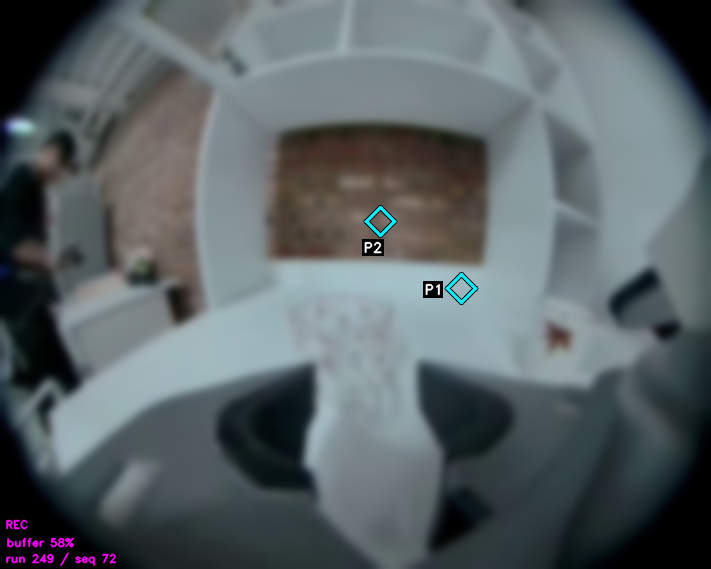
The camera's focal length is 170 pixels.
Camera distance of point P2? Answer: 0.538 m
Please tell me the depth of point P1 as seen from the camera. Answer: 0.490 m
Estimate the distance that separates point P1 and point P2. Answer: 0.342 m
